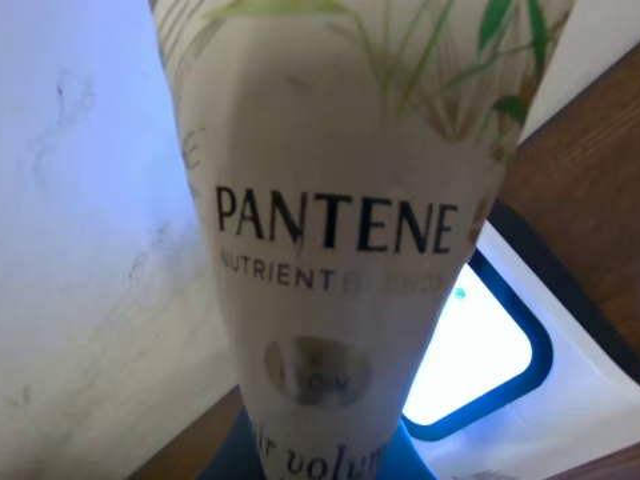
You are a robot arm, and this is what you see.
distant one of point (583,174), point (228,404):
Point (228,404)
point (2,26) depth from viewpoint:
5.0 in
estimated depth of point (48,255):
8.3 in
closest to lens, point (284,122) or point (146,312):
Point (284,122)
